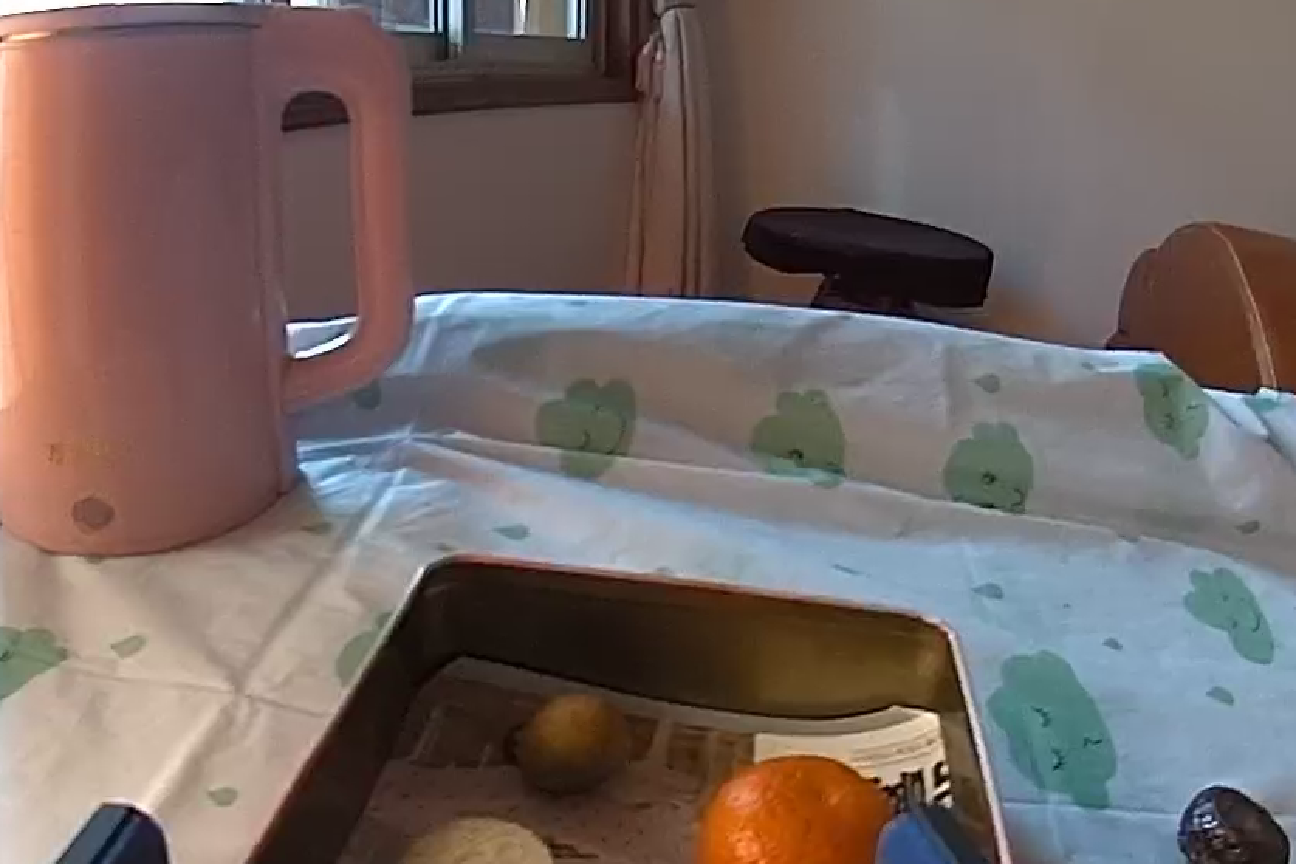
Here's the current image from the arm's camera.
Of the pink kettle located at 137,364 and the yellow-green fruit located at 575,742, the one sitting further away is the pink kettle.
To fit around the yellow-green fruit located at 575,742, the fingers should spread 30 mm.
